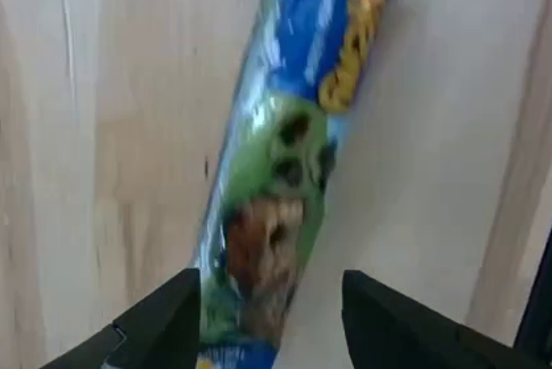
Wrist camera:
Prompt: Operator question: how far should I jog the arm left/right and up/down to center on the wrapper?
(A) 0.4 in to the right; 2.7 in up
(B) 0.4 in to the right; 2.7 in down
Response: A

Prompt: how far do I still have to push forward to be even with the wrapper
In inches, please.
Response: 0.6 in

